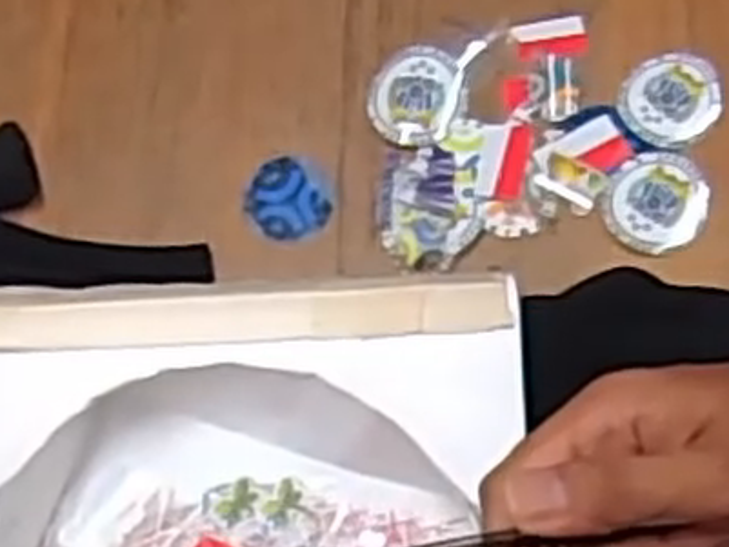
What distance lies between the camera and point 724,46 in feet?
2.70

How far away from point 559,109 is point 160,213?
0.24 metres

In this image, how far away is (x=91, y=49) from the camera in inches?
34.36

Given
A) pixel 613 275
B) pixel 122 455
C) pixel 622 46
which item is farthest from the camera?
pixel 622 46

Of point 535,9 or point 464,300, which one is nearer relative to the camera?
point 464,300

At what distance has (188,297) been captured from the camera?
0.63 m

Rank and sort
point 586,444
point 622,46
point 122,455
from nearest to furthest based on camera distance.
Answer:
point 586,444 < point 122,455 < point 622,46

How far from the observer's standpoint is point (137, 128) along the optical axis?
84.9 centimetres

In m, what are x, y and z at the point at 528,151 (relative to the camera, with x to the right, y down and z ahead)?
(0.100, -0.074, 0.809)

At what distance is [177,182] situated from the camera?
83.1 cm

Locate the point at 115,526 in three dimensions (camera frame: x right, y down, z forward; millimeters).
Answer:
(-98, 101, 581)

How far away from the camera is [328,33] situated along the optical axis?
0.85 meters

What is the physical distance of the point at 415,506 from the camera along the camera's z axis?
57.4 cm

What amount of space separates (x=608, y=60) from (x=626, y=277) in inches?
6.38

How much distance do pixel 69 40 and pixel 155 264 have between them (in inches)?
6.54

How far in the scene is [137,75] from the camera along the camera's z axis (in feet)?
2.83

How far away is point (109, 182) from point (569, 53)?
0.29 m

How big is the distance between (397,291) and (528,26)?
0.28 meters

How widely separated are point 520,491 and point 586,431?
30 mm

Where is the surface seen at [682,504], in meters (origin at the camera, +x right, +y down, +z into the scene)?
(0.094, 0.068, 0.394)

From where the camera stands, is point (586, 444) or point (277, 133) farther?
point (277, 133)

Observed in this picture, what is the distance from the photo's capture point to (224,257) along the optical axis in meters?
0.81

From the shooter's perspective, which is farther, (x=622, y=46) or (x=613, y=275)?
(x=622, y=46)
